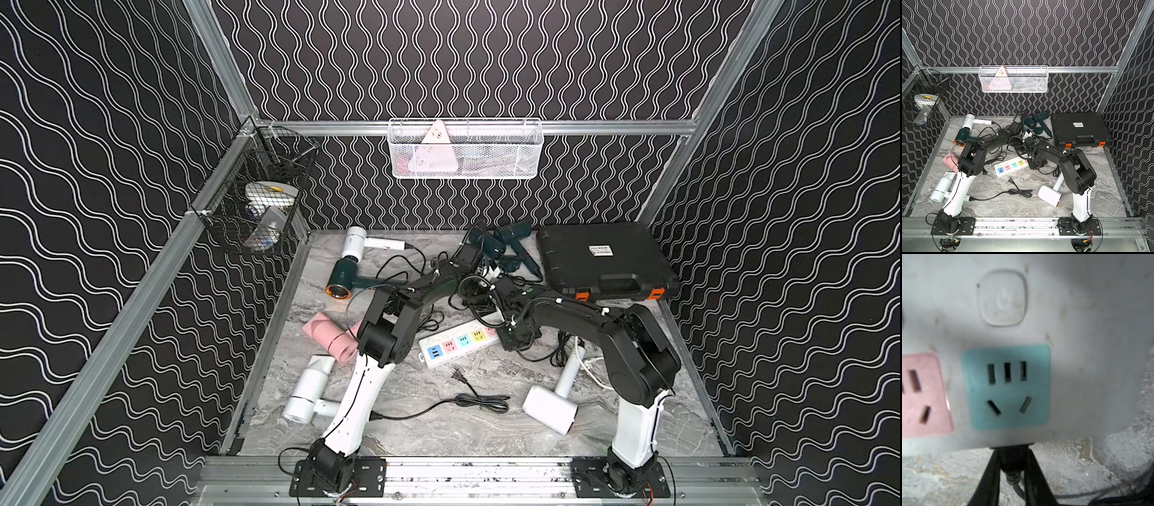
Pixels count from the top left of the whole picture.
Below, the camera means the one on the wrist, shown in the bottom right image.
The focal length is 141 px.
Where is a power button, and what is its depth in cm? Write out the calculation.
Position in the image: (1001, 297)
Edges: (979, 300), (1027, 295)
Apparent span = sqrt((1027 - 979)^2 + (300 - 295)^2) = 48 px
Physical span ≈ 1.8 cm
Distance = focal length * physical span / apparent span = 141 * 1.8 / 48 = 5.3 cm
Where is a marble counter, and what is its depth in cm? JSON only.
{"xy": [905, 480], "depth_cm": 10.6}
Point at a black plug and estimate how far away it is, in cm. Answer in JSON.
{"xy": [1012, 461], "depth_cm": 7.8}
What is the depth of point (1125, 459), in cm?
12.1
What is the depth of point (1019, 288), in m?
0.051
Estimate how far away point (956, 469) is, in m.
0.108
